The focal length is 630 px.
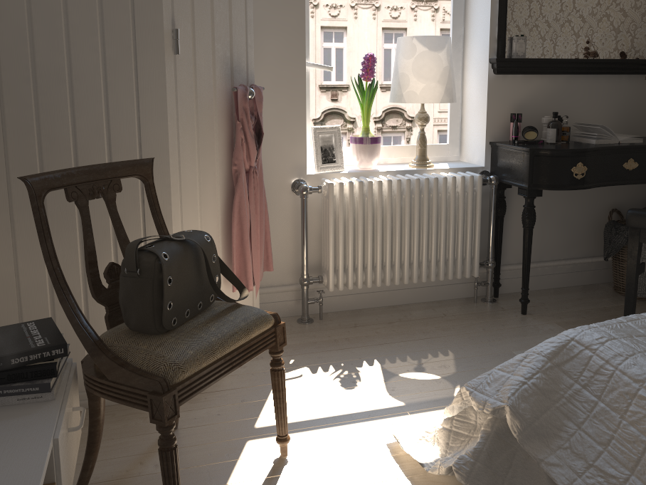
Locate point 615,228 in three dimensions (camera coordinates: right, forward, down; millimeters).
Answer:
(1528, 3286, -72)

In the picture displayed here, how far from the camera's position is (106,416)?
2.21 m

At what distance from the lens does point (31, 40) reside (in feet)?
6.41

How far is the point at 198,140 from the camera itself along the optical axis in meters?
2.27

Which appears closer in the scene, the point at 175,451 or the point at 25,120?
the point at 175,451

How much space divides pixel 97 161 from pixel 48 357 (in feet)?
2.82

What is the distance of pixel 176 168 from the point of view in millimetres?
2187

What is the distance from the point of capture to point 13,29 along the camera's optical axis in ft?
6.32

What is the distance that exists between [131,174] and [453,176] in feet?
5.36

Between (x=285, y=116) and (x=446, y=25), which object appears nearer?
(x=285, y=116)

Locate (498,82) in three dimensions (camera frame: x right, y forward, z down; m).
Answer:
(0.89, 3.13, -0.81)

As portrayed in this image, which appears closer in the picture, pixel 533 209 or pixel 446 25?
pixel 533 209

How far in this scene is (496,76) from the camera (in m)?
3.12

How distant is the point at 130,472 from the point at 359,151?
178 cm

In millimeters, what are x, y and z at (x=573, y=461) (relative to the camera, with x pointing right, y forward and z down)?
(561, 1456, 489)

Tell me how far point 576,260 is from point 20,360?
2.95 metres

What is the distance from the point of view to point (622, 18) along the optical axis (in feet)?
10.6

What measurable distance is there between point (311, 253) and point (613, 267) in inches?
65.5

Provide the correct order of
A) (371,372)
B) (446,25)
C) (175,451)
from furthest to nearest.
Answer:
(446,25), (371,372), (175,451)

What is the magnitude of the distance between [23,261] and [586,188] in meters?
2.39

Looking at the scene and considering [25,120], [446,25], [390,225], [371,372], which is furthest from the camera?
[446,25]

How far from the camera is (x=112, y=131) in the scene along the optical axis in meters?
2.08

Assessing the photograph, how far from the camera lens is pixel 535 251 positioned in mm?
3429
